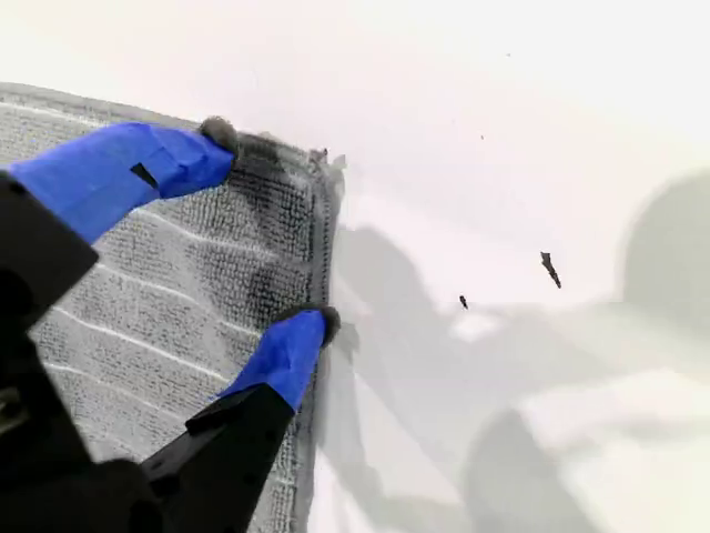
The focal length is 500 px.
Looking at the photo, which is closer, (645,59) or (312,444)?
(645,59)

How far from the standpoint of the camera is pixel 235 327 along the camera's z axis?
0.585 feet

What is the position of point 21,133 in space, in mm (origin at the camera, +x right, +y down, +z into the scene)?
(-119, -47, 177)

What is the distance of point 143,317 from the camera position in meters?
0.196

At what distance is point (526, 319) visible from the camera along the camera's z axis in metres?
0.133

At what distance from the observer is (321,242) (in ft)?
0.500

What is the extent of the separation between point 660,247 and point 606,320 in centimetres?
2.3

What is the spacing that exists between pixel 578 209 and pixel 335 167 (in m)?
0.064

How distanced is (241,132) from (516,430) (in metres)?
0.117

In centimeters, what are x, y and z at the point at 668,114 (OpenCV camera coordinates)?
(6.0, -2.9, 9.8)

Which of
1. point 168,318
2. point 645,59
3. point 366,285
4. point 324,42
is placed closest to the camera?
point 645,59

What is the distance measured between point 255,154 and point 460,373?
0.089m

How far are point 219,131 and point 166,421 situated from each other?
0.435ft

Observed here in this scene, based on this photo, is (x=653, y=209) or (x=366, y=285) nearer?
(x=653, y=209)

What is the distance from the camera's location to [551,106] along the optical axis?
0.106m

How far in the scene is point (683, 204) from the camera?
0.102 metres

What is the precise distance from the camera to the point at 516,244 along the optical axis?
125 mm

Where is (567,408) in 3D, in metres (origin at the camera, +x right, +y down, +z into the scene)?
(0.056, 0.038, 0.134)

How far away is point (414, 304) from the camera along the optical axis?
146 mm

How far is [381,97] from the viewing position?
0.400 ft

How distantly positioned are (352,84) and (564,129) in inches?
1.96

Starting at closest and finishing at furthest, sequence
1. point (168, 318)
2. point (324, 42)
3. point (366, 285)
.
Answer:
point (324, 42) → point (366, 285) → point (168, 318)
